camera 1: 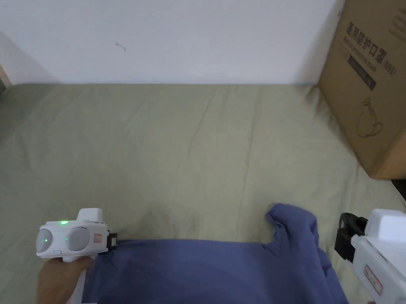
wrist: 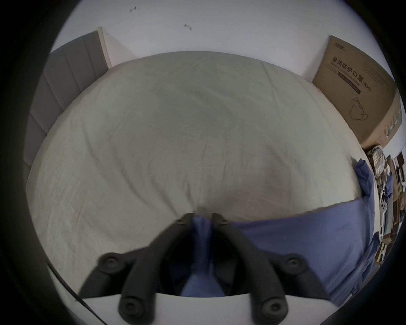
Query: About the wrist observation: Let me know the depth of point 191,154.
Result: 14.4 cm
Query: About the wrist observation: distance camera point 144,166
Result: 13.4 cm
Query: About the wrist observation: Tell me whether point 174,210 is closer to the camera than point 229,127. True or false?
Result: true
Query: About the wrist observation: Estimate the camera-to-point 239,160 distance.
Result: 14.2 cm
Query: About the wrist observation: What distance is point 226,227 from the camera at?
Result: 8.0 cm
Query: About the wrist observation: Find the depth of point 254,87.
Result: 24.8 cm
